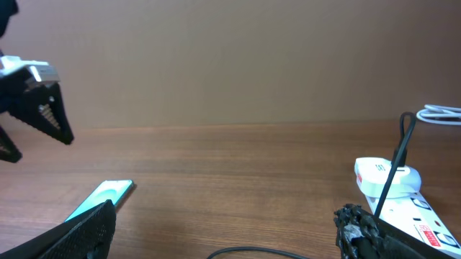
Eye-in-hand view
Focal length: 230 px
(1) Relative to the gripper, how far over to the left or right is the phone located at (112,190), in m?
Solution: 0.210 to the left
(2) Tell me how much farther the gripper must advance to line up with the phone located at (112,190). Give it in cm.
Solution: 26.2
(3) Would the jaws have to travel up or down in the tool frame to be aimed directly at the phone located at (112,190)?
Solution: down
